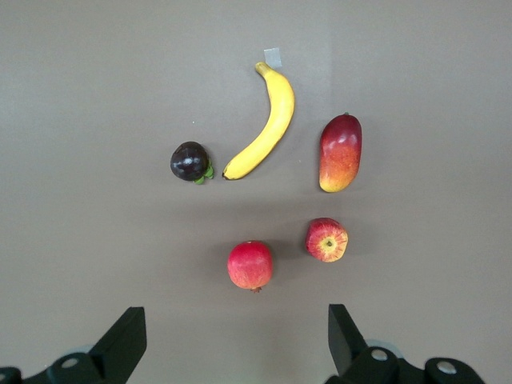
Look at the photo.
**Which side of the fingers is the banana on, and how far over (cm)? Return JSON. Use signs: + is right.**
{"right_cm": 4.5}

**How far does the hand have to reach forward to get level with the pomegranate at (250, 260) (cm)? Return JSON.**
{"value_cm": 32.8}

**Does the apple at (328, 236) sit on the left-hand side of the gripper in this picture? Return JSON.**
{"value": false}

**Depth of the banana from the viewer (cm)? Return JSON.**
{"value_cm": 46.7}

**aim check on the pomegranate at (250, 260), tolerance 4 cm
Return JSON.**
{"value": false}

**Homework: given the wrist camera view, must the robot's hand move up or down to point directly at the banana? Return JSON.**
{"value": "up"}

